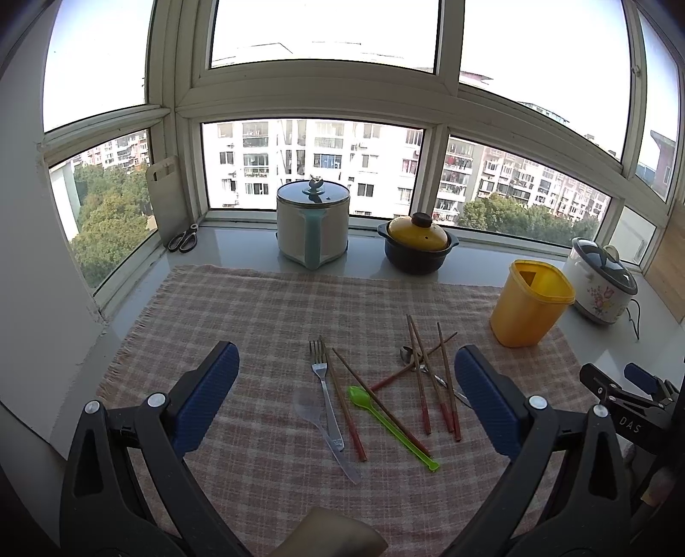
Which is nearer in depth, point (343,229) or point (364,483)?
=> point (364,483)
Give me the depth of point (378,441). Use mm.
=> 292
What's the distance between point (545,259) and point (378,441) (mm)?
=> 839
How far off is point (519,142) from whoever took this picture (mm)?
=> 536
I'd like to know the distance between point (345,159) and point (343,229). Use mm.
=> 226
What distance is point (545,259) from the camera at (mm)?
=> 732
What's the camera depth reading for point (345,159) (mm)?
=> 673
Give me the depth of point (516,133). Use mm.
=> 521
